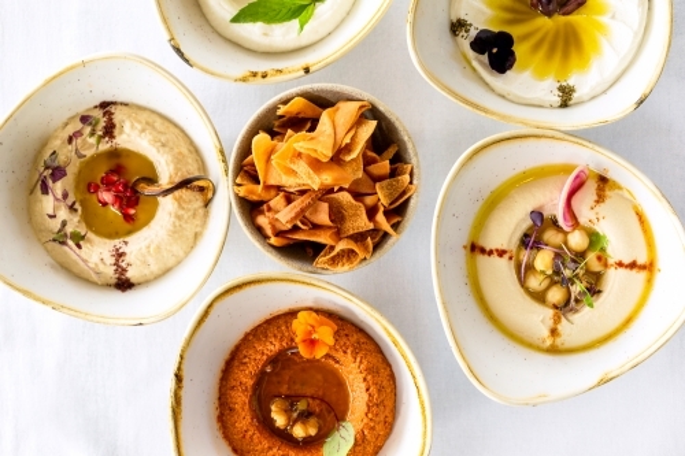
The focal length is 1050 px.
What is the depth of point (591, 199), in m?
0.740
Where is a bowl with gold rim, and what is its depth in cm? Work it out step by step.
Pixel: (278, 373)
Opposite edges: (177, 362), (426, 392)
Apparent span = √((426 − 177)² + (392 − 362)²) = 251 px
True span ≈ 17.6 cm
Distance from the camera = focal length × true span / apparent span = 1050 × 17.6 / 251 = 73.6 cm
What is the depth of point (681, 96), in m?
0.760
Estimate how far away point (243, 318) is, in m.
0.729
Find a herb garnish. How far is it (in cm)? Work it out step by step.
Pixel: (51, 178)
Opposite edges: (48, 156), (56, 215)
Apparent span = √((56 − 48)² + (215 − 156)²) = 60 px
True span ≈ 4.2 cm
Distance from the camera = focal length × true span / apparent span = 1050 × 4.2 / 60 = 73.5 cm
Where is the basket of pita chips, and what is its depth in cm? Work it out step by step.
Pixel: (324, 178)
Opposite edges: (284, 93), (365, 264)
Apparent span = √((365 − 284)² + (264 − 93)²) = 189 px
True span ≈ 12.5 cm
Distance from the camera = focal length × true span / apparent span = 1050 × 12.5 / 189 = 69.4 cm
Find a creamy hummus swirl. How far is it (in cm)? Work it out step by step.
Pixel: (613, 284)
Opposite edges: (470, 277), (652, 251)
Apparent span = √((652 − 470)² + (277 − 251)²) = 184 px
True span ≈ 13.1 cm
Distance from the camera = focal length × true span / apparent span = 1050 × 13.1 / 184 = 74.8 cm
